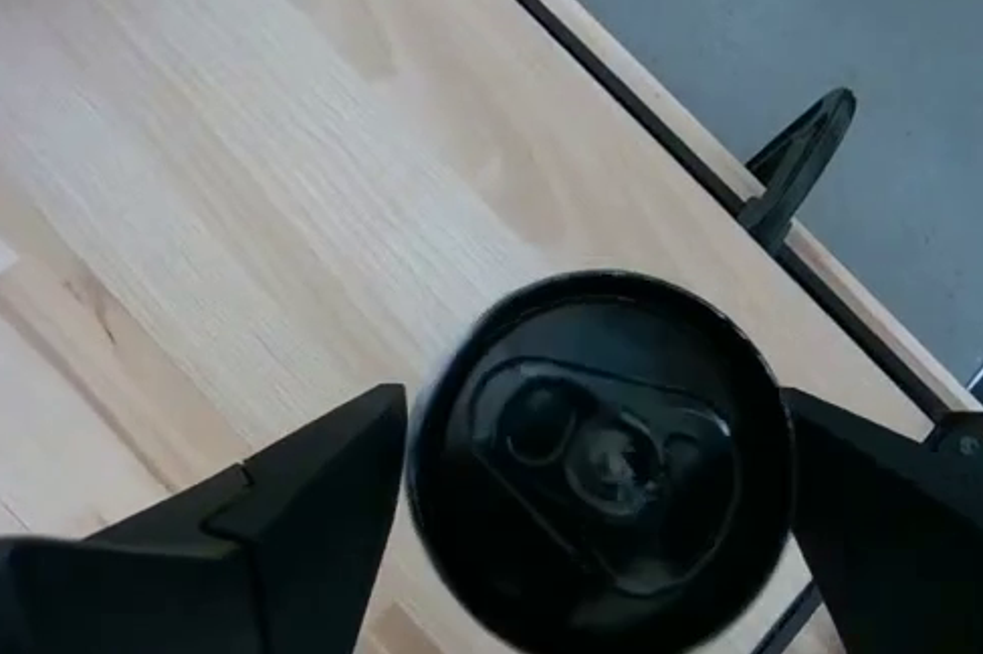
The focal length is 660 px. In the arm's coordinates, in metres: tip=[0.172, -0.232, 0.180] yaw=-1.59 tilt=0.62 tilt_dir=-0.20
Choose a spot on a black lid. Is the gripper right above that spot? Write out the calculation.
Black lid: pixel (604, 459)
Going straight down, the gripper lands at: (593, 414)
Error right in the image ≈ -0.003 m
Error up in the image ≈ -0.008 m
Image right, in the arm's axes = (cos(yaw), sin(yaw)) = (cos(-1.59), sin(-1.59)) = (-0.019, -1.000)
Image up, in the arm's axes = (-sin(yaw), cos(yaw)) = (1.000, -0.019)
Move = error right * image right + error up * image up = -0.003 * (-0.019, -1.000) + (-0.008) * (1.000, -0.019) = (-0.008, 0.003) m
Goal = tip + move = (0.172, -0.232) + (-0.008, 0.003) = (0.164, -0.229) m
Length of the move = sqrt((-0.008)^2 + 0.003^2) = 0.009 m
Lined up (within 0.02 m)? 0.009 < 0.02, so yes
